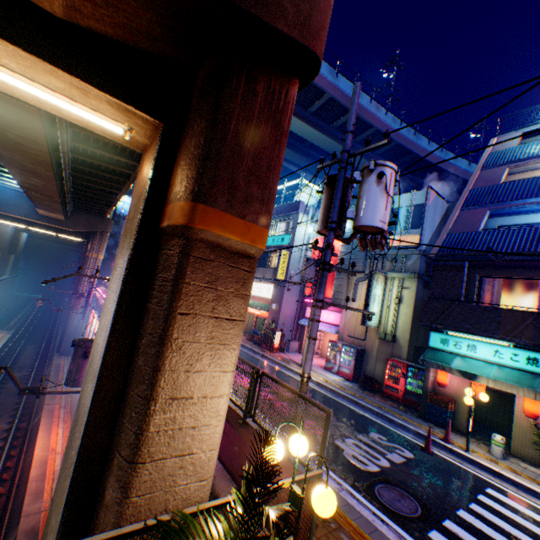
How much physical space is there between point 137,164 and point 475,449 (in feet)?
62.8

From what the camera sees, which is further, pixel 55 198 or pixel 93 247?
pixel 93 247

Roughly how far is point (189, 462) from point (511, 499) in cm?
964

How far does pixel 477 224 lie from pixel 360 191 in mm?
9703

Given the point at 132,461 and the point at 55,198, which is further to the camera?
the point at 55,198

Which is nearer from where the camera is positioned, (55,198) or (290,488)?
(290,488)

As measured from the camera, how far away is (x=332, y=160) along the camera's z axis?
749 centimetres

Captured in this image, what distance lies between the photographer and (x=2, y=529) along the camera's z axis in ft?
36.7

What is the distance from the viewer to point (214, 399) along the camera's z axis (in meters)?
4.05

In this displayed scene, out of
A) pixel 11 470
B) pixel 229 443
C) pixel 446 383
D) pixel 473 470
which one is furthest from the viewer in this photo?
pixel 11 470

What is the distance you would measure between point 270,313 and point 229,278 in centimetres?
1944

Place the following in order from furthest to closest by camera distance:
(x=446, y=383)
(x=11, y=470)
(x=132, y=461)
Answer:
(x=11, y=470) → (x=446, y=383) → (x=132, y=461)

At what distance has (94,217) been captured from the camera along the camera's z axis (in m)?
29.3

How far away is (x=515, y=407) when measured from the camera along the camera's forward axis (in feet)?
34.8

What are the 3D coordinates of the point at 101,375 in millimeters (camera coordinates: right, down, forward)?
(-2415, 1519, 3873)

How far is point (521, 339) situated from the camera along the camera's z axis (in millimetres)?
9617

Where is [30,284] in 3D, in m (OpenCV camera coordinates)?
(-57.42, 3.54, 64.81)

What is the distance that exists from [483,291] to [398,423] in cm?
699

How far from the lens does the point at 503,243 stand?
11070 millimetres

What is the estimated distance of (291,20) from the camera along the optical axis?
12.6 feet

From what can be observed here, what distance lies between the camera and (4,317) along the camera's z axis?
38719 mm

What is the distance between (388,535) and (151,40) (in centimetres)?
940

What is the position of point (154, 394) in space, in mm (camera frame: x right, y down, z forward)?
(-1519, 1641, 3561)
